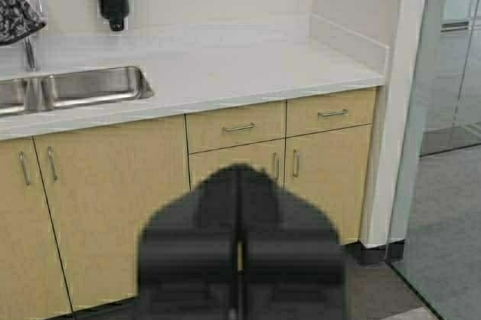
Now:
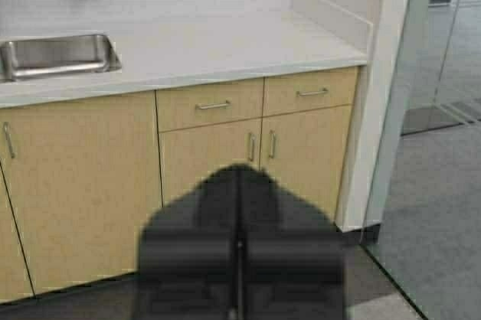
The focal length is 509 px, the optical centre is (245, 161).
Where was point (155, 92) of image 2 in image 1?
[184, 116]
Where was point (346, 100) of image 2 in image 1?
[365, 120]
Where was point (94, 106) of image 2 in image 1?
[129, 130]
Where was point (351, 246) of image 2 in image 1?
[376, 263]
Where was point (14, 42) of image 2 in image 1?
[54, 76]
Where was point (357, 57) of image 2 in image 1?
[374, 79]
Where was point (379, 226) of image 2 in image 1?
[403, 244]
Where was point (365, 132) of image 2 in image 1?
[385, 151]
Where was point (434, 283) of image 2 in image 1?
[461, 298]
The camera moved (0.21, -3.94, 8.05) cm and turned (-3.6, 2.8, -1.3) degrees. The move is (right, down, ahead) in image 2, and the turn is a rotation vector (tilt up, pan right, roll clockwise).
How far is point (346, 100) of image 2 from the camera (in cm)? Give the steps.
Match in image 1: (365, 120)
Lens distortion: small
Without the rotation = (365, 120) rotated by (3.6, -2.8, 1.3) degrees = (341, 91)
Shift in y = 91 − 100 = -9 px, too small to triangulate
Estimated depth ≈ 164.0 cm
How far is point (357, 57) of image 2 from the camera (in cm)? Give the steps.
Match in image 1: (374, 79)
Lens distortion: small
Without the rotation = (374, 79) rotated by (3.6, -2.8, 1.3) degrees = (351, 50)
Shift in y = 50 − 57 = -7 px, too small to triangulate
Estimated depth ≈ 154.7 cm
